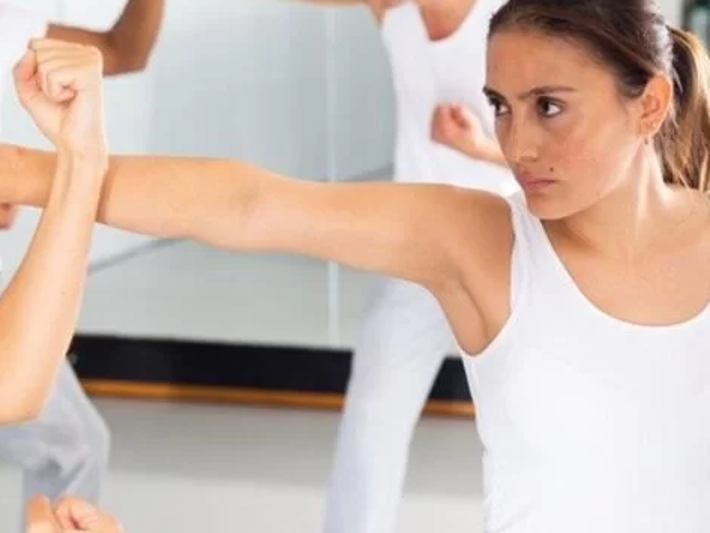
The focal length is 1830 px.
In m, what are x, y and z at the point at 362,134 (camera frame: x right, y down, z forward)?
(0.02, -0.38, 5.29)

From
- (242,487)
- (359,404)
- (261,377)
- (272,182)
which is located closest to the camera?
(272,182)

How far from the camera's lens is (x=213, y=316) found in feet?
18.1

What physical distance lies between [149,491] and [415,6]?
1.45m

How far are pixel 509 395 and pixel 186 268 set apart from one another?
3.82m

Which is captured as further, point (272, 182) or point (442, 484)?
point (442, 484)

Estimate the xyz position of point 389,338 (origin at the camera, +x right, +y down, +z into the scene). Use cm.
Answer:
(7, 14, 350)

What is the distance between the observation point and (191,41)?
5397 millimetres

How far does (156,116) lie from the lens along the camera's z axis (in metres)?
5.41

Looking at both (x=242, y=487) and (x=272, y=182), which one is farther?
(x=242, y=487)

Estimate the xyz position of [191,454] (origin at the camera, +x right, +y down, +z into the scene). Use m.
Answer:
(-0.44, 0.50, 4.89)

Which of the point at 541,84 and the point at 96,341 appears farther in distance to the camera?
the point at 96,341

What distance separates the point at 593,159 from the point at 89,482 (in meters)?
1.67

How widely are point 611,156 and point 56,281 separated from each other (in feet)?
2.09

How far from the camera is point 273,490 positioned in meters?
4.56

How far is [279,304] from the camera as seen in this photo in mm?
5548

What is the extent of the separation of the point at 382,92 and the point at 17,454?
88.2 inches

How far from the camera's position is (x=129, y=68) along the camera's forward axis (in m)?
4.24

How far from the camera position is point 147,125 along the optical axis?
5.40 meters

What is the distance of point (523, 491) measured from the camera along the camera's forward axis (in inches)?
71.9

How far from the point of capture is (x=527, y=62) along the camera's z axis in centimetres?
188

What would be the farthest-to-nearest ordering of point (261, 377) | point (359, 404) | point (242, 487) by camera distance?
point (261, 377) → point (242, 487) → point (359, 404)

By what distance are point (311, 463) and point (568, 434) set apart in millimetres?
3026
